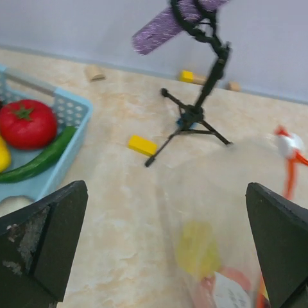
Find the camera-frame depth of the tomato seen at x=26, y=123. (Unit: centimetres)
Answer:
40.4 cm
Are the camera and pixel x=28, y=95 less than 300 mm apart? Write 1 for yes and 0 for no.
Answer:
0
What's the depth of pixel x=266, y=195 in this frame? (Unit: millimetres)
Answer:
119 mm
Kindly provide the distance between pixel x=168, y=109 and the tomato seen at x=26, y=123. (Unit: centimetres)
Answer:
28.5 cm
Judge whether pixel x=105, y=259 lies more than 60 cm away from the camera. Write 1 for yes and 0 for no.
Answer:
0
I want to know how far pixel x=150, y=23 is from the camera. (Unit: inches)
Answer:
16.2 in
